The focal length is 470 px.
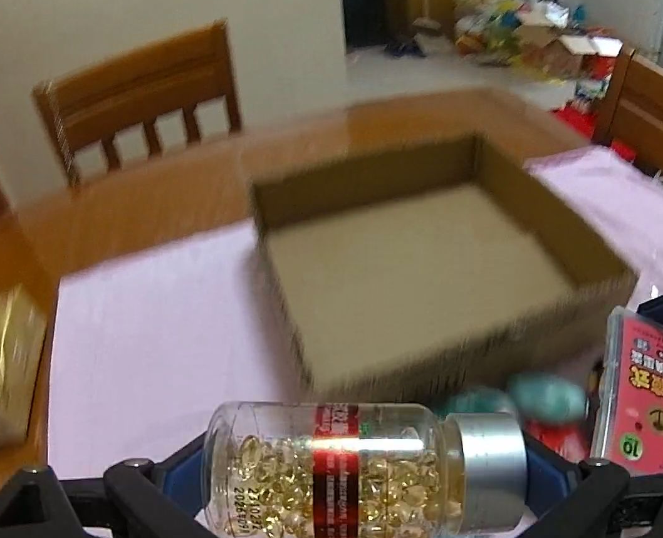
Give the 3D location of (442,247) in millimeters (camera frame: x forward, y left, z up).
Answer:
(420, -101, 21)

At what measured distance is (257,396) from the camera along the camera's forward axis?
336 millimetres

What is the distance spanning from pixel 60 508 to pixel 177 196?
52.7 cm

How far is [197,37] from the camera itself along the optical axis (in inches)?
30.81

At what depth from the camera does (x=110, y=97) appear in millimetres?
773

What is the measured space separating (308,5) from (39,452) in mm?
2088

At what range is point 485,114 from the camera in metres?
0.66

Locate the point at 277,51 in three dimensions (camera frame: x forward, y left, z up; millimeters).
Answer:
(2003, 264, 1017)

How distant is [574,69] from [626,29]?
1499 millimetres

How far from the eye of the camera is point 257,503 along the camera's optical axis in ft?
0.35

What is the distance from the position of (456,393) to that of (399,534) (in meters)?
0.20

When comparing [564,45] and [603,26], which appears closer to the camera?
[564,45]

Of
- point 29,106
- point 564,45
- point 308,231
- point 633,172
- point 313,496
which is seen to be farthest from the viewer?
point 564,45

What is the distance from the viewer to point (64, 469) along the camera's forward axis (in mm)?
298

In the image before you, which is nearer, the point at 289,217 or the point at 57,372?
the point at 57,372

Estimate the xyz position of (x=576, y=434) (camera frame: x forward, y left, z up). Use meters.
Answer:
(0.257, -0.157, -0.104)

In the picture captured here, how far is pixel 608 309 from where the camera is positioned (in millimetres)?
297

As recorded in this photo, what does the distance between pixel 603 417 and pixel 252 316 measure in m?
0.30

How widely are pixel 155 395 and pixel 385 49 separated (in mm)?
3662

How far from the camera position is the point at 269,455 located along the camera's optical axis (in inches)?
4.43

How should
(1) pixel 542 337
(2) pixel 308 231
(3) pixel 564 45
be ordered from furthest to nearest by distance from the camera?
1. (3) pixel 564 45
2. (2) pixel 308 231
3. (1) pixel 542 337

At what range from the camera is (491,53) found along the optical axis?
10.359 feet
